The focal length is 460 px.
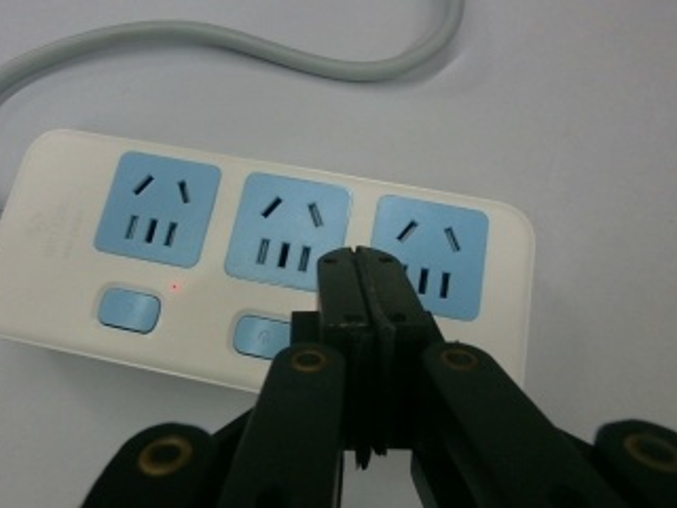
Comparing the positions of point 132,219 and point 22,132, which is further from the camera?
point 22,132

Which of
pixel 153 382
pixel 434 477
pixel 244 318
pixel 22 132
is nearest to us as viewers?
pixel 434 477

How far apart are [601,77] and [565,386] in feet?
0.41

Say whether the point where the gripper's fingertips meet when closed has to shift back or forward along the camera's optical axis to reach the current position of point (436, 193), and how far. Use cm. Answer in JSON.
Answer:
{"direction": "forward", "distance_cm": 3.2}

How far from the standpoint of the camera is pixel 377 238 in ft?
0.46

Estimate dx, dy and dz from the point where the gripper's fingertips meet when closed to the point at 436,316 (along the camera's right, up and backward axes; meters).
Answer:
(0.024, -0.012, -0.022)

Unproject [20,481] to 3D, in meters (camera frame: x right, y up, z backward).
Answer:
(-0.107, -0.076, -0.147)

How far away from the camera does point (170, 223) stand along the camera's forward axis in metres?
0.14

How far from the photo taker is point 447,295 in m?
0.14

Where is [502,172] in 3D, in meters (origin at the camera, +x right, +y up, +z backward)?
(0.063, 0.031, -0.179)

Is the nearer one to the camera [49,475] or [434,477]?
[434,477]

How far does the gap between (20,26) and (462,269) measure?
213mm

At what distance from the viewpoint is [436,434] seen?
0.07 meters

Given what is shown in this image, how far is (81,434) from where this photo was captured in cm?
15.1

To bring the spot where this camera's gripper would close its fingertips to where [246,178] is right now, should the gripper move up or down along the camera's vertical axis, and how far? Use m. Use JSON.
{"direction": "up", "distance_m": 0.030}

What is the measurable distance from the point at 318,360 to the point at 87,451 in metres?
0.12

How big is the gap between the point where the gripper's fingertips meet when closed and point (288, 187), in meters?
0.05

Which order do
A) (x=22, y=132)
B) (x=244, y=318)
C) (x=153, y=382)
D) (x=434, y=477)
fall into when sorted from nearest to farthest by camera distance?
(x=434, y=477) → (x=244, y=318) → (x=153, y=382) → (x=22, y=132)

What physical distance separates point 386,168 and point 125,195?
9.4 centimetres

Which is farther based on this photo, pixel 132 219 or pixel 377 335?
pixel 132 219

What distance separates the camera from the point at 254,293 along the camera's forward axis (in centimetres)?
13.5

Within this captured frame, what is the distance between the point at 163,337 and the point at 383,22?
0.16 meters

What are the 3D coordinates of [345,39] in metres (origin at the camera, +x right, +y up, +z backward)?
(0.003, 0.091, -0.193)

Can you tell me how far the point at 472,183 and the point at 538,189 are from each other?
0.081 feet

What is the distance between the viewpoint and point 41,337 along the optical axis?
131 mm

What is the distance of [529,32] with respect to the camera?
196mm

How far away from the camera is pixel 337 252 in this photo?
0.12 metres
